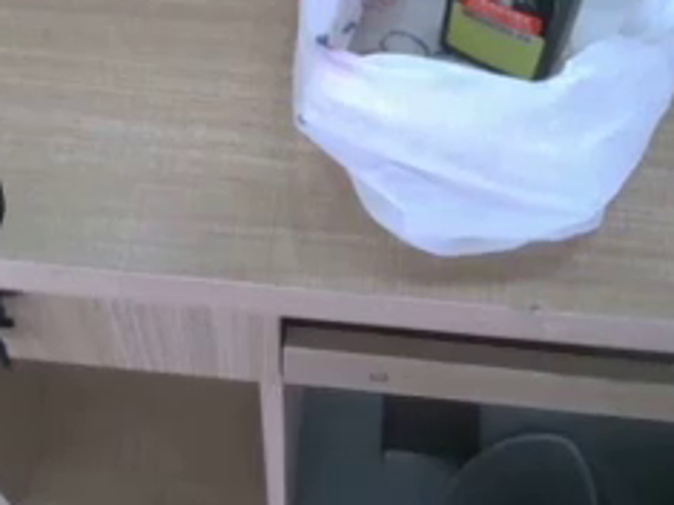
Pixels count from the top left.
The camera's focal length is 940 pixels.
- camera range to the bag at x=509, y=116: 392 millimetres.
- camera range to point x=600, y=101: 400 millimetres.
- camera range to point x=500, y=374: 530 millimetres.
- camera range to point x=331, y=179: 471 millimetres.
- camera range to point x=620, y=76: 402 millimetres.
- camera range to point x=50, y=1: 524 millimetres.
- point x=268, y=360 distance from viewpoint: 546 millimetres.
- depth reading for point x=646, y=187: 481 millimetres.
